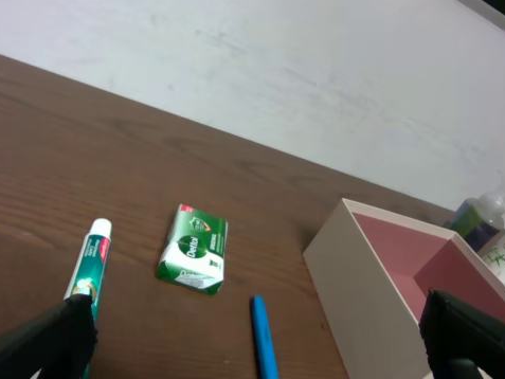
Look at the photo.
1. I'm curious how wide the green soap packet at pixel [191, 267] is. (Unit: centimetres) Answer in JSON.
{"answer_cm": 5.5}
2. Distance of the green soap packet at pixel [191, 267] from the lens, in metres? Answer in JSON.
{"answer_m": 0.298}
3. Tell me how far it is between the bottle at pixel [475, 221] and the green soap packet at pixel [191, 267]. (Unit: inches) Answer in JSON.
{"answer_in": 19.9}
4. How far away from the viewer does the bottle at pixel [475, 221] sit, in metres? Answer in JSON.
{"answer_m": 0.570}
